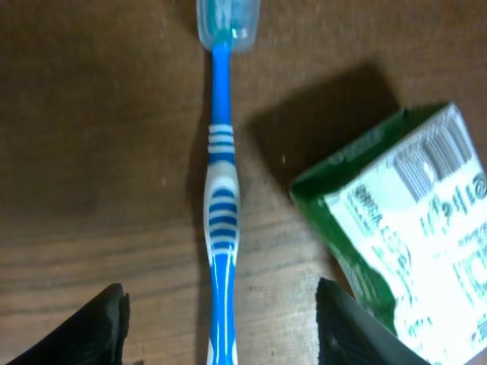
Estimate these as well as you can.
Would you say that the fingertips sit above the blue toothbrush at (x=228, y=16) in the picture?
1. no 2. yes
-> 1
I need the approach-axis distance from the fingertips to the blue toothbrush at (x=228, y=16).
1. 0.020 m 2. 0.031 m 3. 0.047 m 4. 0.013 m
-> 3
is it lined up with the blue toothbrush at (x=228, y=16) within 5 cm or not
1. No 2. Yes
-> 1
